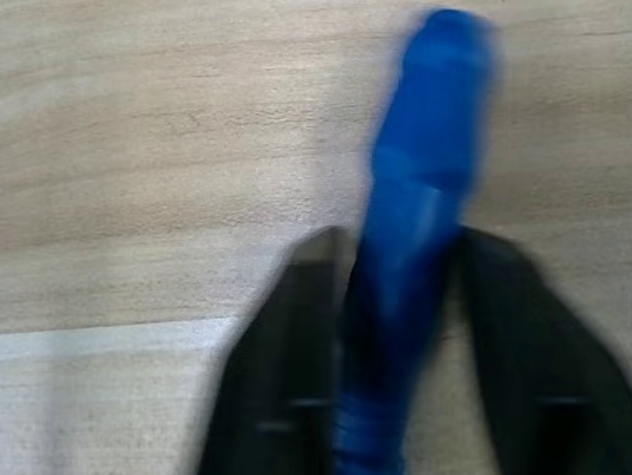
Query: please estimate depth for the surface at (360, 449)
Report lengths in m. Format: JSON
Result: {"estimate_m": 0.093}
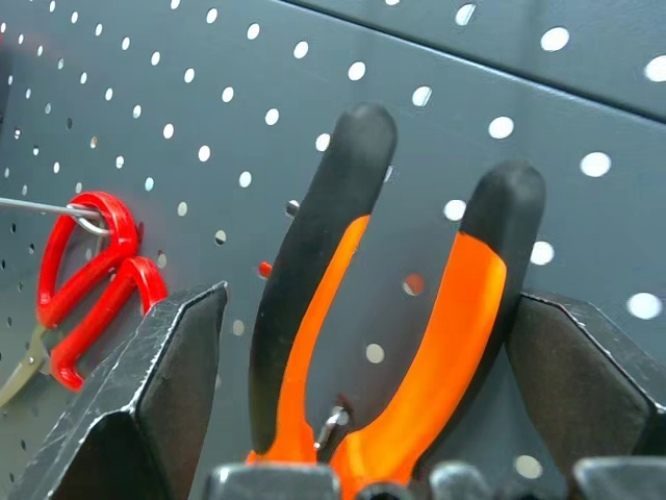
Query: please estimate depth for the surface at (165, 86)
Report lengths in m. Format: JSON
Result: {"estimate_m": 0.182}
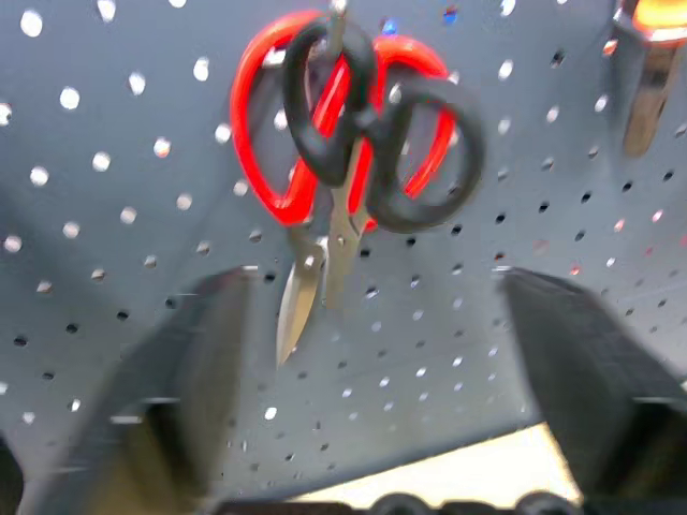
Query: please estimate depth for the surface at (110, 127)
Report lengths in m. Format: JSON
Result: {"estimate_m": 0.164}
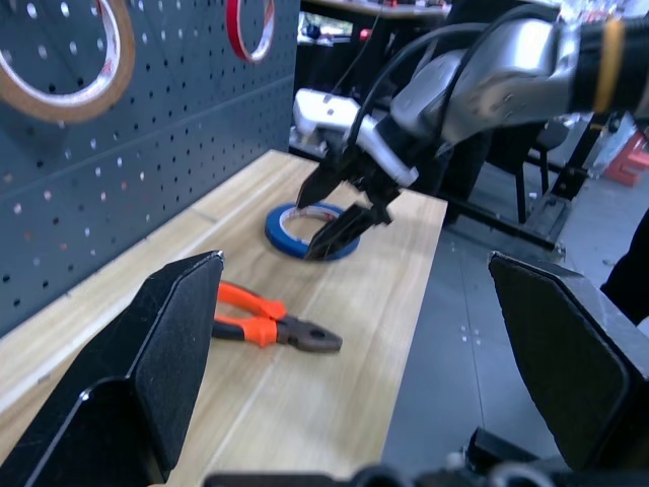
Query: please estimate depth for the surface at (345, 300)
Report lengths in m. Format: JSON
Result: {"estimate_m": 0.370}
